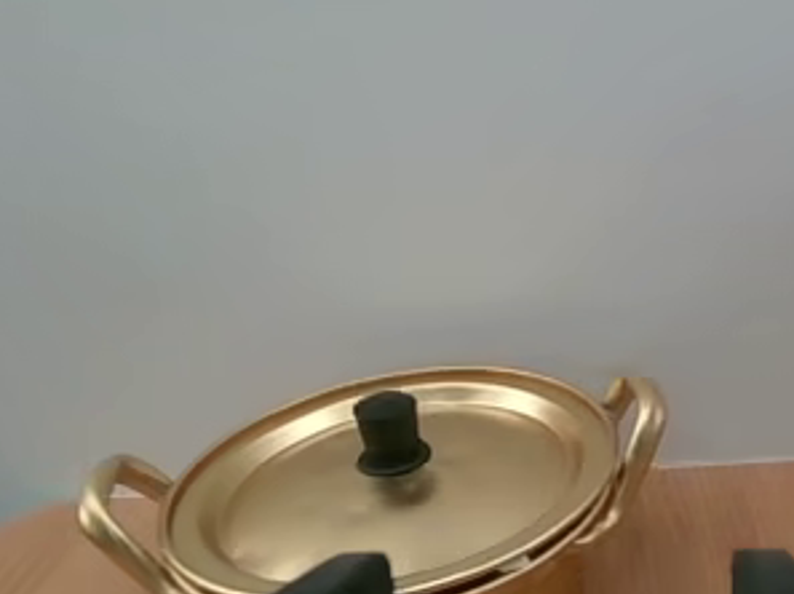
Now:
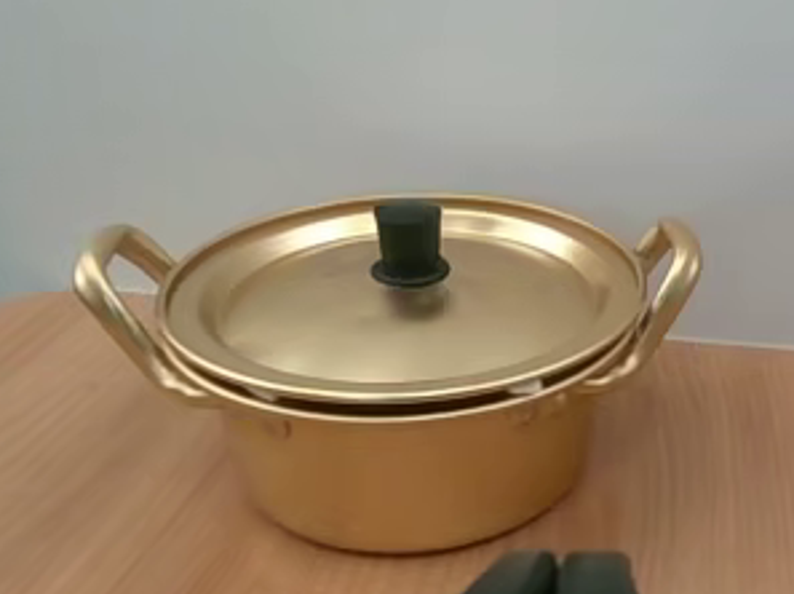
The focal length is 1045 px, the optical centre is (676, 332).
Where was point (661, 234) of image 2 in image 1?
[625, 386]
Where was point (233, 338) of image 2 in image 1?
[234, 551]
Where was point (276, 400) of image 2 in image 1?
out of view
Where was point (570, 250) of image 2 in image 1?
[542, 409]
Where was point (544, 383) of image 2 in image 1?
[531, 557]
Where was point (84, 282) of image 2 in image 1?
[87, 519]
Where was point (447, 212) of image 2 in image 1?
[423, 389]
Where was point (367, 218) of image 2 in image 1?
[347, 408]
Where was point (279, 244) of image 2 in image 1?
[267, 445]
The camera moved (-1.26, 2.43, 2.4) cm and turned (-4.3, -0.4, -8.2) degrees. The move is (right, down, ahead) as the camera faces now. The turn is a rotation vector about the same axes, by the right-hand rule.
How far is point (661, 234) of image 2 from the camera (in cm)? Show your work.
Same point in image 1: (625, 386)
Lens distortion: small
With the camera's turn undone = (625, 386) rotated by (4.3, 0.4, 8.2) degrees = (631, 300)
Parallax in y = 300 − 234 = 66 px
Pixels from centre = 300 − 332 = -32 px
Depth = (focal length × move down − pixels from centre × move ahead) / parallax = (1045 × 2.43 − (-32) × 2.4) / 66 = (2539.35 − (-76.8)) / 66 = 2616.15 / 66 = 39.6 cm
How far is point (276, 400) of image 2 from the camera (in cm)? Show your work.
Same point in image 1: out of view, so can't triangulate
Depth by eye ≈ 30.5 cm
